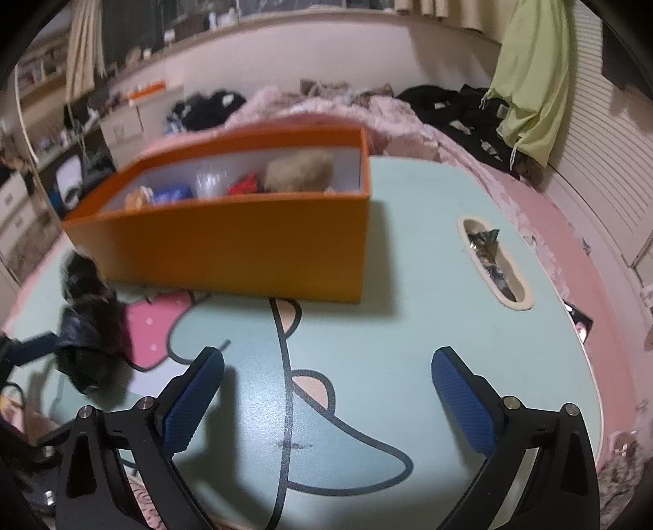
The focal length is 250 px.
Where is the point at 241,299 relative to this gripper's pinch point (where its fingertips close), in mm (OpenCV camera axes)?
(-53, -23, 16)

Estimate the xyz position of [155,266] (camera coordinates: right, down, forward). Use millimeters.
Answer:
(-112, -7, 136)

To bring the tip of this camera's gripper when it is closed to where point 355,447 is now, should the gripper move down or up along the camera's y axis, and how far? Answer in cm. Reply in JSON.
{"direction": "down", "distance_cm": 3.6}

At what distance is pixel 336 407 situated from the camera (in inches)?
4.01

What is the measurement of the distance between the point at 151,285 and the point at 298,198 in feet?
0.455

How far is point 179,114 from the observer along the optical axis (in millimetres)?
987

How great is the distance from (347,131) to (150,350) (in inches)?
8.27

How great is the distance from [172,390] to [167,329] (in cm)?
7.3

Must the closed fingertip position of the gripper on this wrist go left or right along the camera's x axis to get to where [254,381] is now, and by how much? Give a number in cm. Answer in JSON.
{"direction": "left", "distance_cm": 3.6}

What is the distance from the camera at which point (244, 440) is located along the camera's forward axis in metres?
0.090

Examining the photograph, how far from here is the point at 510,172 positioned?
26.86 inches

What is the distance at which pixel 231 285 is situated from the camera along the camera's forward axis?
0.458ft

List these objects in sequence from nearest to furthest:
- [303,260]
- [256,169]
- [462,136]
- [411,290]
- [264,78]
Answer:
[303,260] < [411,290] < [256,169] < [462,136] < [264,78]

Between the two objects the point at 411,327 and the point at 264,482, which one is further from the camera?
the point at 411,327

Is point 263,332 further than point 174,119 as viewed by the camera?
No

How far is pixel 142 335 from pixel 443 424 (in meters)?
0.177

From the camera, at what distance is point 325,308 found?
0.458 ft

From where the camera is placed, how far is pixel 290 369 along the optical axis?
0.115 meters

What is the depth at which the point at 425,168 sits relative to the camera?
10.89 inches

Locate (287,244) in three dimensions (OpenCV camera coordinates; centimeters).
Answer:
(-1.8, -1.5, 11.2)

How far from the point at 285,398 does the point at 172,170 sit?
0.241 meters

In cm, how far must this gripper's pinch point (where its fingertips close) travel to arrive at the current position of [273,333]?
3.0

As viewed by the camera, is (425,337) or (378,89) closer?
(425,337)

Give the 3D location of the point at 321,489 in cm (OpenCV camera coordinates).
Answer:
(-0.2, 8.7, 7.6)

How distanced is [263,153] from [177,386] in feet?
0.630

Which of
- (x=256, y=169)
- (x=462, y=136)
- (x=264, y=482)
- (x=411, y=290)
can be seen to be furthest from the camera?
(x=462, y=136)

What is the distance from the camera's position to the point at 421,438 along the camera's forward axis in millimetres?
89
